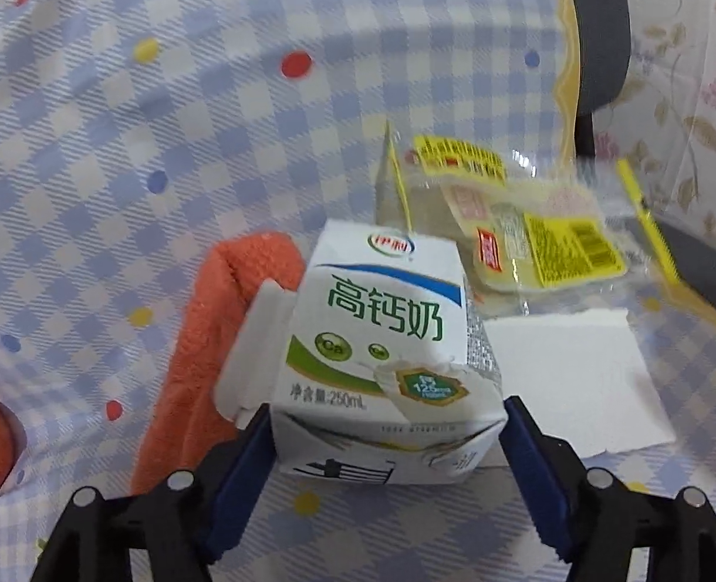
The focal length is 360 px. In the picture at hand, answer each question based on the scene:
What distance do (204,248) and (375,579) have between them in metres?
0.175

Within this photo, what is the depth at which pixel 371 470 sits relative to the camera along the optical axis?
103 millimetres

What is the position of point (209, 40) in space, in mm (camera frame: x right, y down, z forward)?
(-70, -115, 126)

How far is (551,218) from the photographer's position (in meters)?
0.201

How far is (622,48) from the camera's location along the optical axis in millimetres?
198

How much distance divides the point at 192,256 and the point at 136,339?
6.5cm

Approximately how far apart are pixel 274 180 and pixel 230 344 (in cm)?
8.7

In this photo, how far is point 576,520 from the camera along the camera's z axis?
0.181 feet

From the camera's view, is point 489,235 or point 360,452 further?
point 489,235

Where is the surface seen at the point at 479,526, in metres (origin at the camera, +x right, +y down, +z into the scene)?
(0.042, 0.084, 0.104)

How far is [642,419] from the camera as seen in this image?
12.3 cm

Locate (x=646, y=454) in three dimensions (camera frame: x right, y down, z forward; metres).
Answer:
(0.127, 0.071, 0.110)

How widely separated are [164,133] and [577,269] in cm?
23.4

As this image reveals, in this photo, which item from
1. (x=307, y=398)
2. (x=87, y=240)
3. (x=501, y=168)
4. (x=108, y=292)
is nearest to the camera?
(x=307, y=398)

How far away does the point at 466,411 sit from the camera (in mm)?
95

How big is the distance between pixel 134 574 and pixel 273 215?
0.192 meters

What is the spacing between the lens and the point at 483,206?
0.610ft

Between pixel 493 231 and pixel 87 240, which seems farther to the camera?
pixel 493 231

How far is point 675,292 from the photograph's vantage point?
17.5cm

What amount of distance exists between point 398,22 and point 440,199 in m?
0.102

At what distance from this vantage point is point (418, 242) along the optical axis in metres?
0.156

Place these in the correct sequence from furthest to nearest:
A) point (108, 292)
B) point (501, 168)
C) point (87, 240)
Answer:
point (501, 168)
point (108, 292)
point (87, 240)

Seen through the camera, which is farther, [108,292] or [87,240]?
[108,292]
